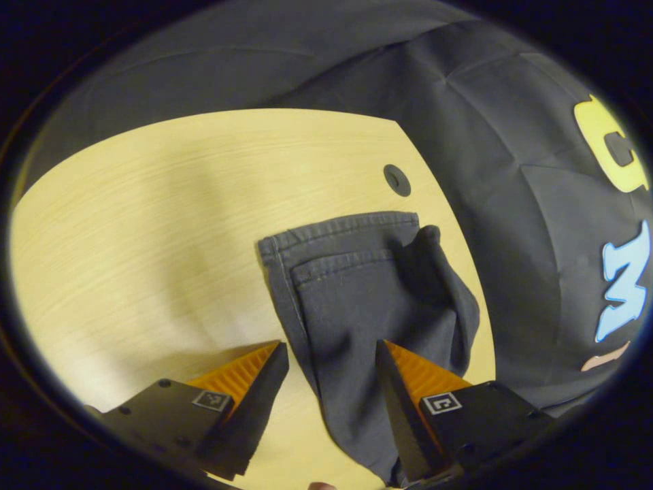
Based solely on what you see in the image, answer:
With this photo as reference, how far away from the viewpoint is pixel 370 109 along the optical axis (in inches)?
26.92

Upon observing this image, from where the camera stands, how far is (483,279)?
1.751 feet

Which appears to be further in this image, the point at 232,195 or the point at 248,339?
the point at 232,195

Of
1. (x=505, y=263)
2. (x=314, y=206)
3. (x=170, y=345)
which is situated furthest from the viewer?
(x=505, y=263)

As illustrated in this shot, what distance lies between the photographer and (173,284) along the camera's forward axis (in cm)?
13.3

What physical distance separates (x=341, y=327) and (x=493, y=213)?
573mm

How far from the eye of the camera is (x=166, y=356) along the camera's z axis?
0.358 feet

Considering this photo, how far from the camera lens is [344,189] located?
0.856 feet

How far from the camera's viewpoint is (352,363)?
7.01 inches

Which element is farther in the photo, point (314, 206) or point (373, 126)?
point (373, 126)

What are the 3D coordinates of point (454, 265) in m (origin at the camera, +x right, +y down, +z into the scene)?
(0.246, 0.043, 0.366)

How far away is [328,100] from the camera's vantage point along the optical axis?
2.556ft

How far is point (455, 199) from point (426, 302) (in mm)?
488

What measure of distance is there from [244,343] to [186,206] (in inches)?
5.43

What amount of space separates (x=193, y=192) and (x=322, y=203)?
0.14m

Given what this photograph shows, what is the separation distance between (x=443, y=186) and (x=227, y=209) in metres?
0.62

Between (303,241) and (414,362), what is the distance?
5.69 inches

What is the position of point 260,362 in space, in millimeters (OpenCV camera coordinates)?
(-41, 81, 111)

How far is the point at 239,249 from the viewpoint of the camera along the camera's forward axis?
173 millimetres

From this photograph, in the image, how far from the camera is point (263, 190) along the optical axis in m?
0.20

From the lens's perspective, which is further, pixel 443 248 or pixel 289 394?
pixel 443 248

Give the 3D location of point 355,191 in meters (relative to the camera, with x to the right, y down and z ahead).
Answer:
(0.037, -0.078, 0.270)

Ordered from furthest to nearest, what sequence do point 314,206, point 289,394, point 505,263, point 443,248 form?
point 505,263, point 443,248, point 314,206, point 289,394
